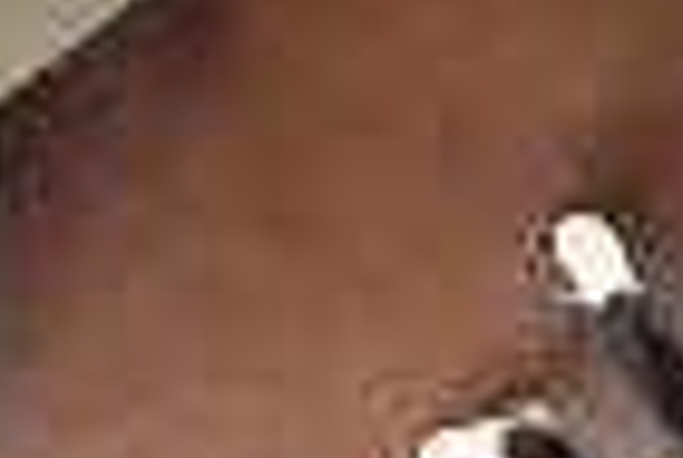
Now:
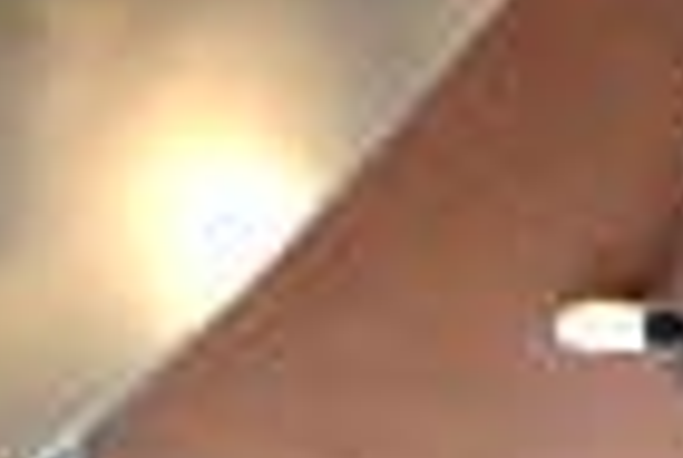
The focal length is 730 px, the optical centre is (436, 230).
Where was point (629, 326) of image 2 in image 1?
[487, 447]
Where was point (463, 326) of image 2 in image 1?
[340, 401]
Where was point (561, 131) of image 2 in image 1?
[461, 230]
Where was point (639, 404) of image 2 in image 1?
out of view
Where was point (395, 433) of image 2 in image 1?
out of view
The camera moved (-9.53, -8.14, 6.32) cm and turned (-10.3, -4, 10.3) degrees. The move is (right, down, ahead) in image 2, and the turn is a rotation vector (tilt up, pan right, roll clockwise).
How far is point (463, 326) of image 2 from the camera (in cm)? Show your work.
Match in image 1: (340, 401)
Lens distortion: small
With the camera's turn undone = (340, 401) rotated by (10.3, 4, -10.3) degrees = (413, 276)
Parallax in x = 413 - 463 = -50 px
Pixels from centre = 413 - 436 = -23 px
Depth = (focal length * move right - pixels from centre * move ahead) / parallax = (730 * (-9.53) - (-23) * 6.32) / (-50) = (-6956.9 - (-145.36)) / (-50) = -6811.54 / (-50) = 136.2 cm
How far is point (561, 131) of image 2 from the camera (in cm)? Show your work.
Match in image 1: (461, 230)
Lens distortion: small
With the camera's turn undone = (461, 230) rotated by (10.3, 4, -10.3) degrees = (501, 88)
Parallax in x = 501 - 561 = -60 px
Pixels from centre = 501 - 436 = 65 px
Depth = (focal length * move right - pixels from centre * move ahead) / parallax = (730 * (-9.53) - 65 * 6.32) / (-60) = (-6956.9 - 410.8) / (-60) = -7367.7 / (-60) = 122.8 cm
